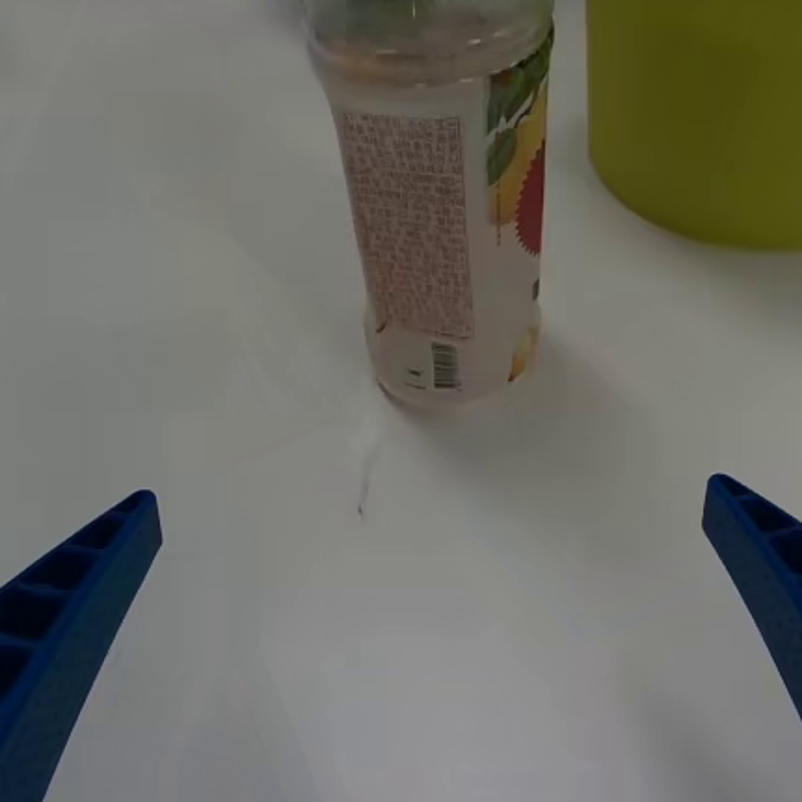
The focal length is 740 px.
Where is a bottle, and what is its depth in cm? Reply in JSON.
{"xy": [430, 34], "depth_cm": 16.9}
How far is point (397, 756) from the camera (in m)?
0.193
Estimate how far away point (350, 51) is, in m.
0.176
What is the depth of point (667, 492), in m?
0.249
